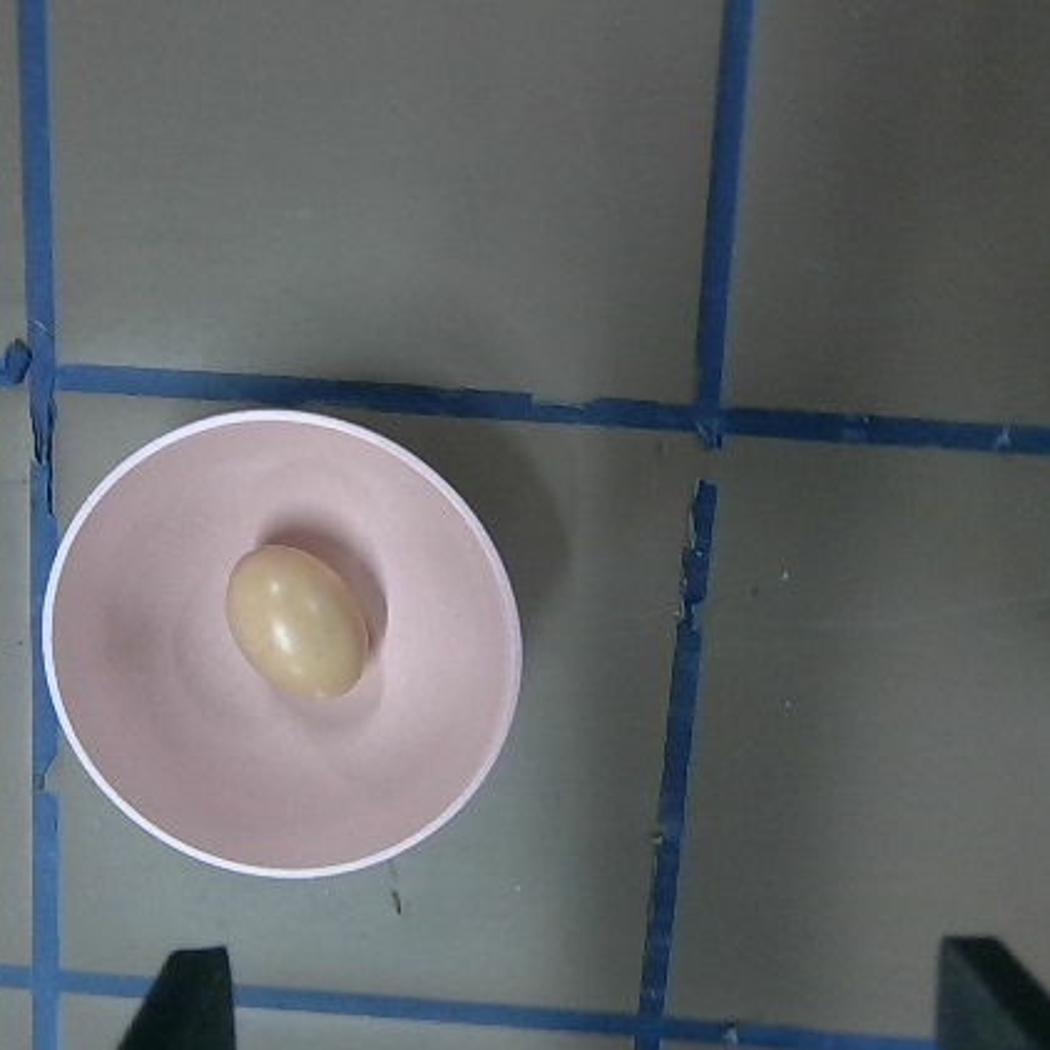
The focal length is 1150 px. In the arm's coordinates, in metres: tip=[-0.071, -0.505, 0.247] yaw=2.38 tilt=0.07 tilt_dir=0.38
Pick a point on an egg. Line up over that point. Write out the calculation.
Egg: pixel (294, 618)
Spot straight below the gripper: (542, 601)
Error right in the picture ≈ -0.083 m
Error up in the picture ≈ 0.001 m
Picture right, in the arm's axes = (cos(yaw), sin(yaw)) = (cos(2.38), sin(2.38)) = (-0.724, 0.690)
Picture up, in the arm's axes = (-sin(yaw), cos(yaw)) = (-0.690, -0.724)
Move = error right · picture right + error up · picture up = -0.083 · (-0.724, 0.690) + 0.001 · (-0.690, -0.724) = (0.059, -0.058) m
Target = tip + move = (-0.071, -0.505) + (0.059, -0.058) = (-0.012, -0.563) m
Distance to move = √(0.059² + (-0.058)²) = 0.083 m
Lined up already (within 0.02 m)? 0.083 ≥ 0.02, so no
